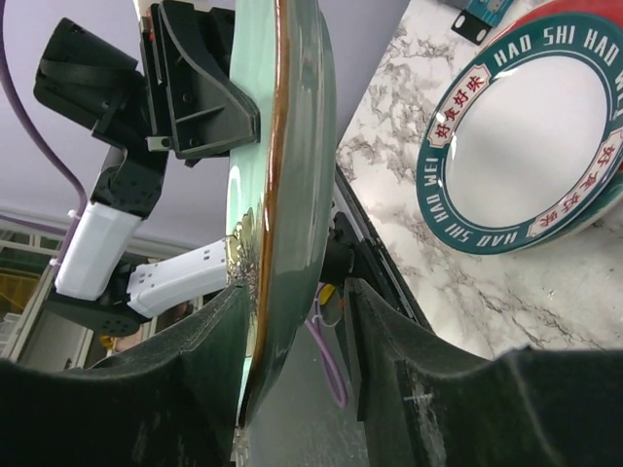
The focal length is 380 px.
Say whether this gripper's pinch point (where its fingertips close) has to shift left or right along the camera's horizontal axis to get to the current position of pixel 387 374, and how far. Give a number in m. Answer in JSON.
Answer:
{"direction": "right", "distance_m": 0.019}

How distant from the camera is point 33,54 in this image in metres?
0.563

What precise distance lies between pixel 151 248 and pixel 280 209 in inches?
29.68

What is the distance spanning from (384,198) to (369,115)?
0.171 metres

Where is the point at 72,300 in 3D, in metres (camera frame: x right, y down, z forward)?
(-0.308, 0.081, 0.481)

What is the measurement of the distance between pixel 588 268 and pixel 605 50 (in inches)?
5.96

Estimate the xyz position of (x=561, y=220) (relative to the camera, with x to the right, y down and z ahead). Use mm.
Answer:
(167, -11, 256)

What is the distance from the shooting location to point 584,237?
27.3 cm

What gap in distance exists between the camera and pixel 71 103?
312mm

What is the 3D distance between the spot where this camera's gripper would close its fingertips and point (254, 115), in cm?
10.9

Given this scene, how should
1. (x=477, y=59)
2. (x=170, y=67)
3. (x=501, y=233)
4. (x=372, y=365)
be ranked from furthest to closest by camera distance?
(x=477, y=59) > (x=501, y=233) > (x=170, y=67) > (x=372, y=365)

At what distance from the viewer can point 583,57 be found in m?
0.279

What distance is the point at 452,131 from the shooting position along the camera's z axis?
0.390 m

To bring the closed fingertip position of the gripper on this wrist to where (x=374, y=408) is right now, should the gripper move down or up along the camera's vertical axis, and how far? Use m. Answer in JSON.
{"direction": "down", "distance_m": 0.021}

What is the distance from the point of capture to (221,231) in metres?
0.827

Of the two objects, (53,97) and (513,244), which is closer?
(513,244)

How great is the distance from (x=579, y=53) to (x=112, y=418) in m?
0.360

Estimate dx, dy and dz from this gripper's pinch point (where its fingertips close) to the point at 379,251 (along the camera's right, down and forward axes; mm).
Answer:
(91, 1, 357)

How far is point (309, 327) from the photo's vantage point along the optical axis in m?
0.622

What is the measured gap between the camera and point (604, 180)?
0.773 ft

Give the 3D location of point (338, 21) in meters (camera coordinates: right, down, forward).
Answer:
(0.039, -0.355, 0.627)

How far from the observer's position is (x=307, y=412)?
1.900ft

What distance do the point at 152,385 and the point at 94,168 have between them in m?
0.738

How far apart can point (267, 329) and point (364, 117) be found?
0.570m

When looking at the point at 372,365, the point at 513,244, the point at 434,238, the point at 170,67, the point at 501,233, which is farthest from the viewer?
the point at 434,238

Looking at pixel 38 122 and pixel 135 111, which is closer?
pixel 135 111

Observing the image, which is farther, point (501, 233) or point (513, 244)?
point (501, 233)
